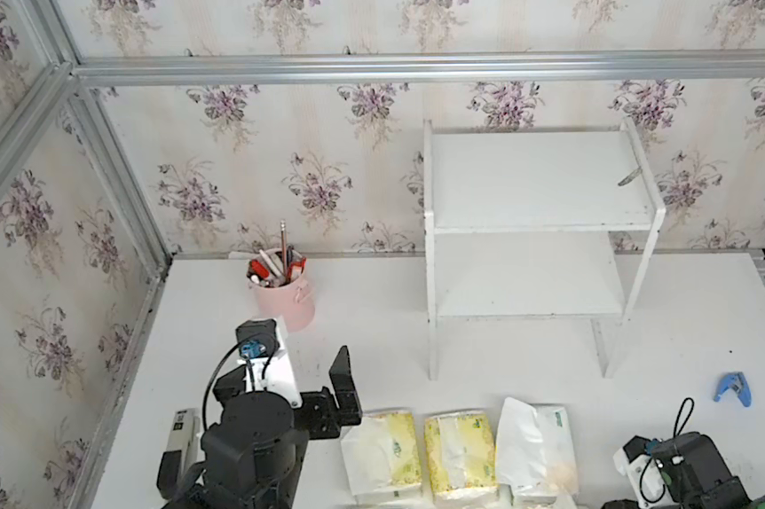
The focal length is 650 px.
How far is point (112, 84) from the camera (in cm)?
98.7
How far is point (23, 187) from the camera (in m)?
0.882
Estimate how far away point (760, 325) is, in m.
1.144
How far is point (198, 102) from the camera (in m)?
1.017
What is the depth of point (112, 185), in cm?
109.1
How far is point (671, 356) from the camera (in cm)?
109.4
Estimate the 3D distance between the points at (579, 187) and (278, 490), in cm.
53.2
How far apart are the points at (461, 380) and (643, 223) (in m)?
0.398
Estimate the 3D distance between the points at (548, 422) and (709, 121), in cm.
57.0
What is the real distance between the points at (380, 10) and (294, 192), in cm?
36.6
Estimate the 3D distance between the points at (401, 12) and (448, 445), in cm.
62.4
